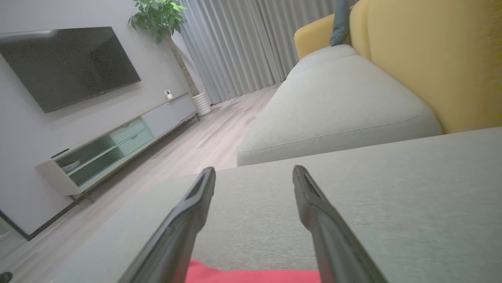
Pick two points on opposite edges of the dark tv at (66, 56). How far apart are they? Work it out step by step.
True size ≈ 77.6 cm
Edge pixels: (57, 29), (81, 100)
Apparent size = sqrt((81 - 57)^2 + (100 - 29)^2) = 75 px
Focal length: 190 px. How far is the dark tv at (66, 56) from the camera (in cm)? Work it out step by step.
Depth = focal length * true size / apparent size = 190 * 77.6 / 75 = 196.6 cm
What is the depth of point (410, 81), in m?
0.606
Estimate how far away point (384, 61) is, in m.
0.884
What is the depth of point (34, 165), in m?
1.619
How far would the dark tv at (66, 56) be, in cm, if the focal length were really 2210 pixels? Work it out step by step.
Depth = focal length * true size / apparent size = 2210 * 77.6 / 75 = 2286.6 cm
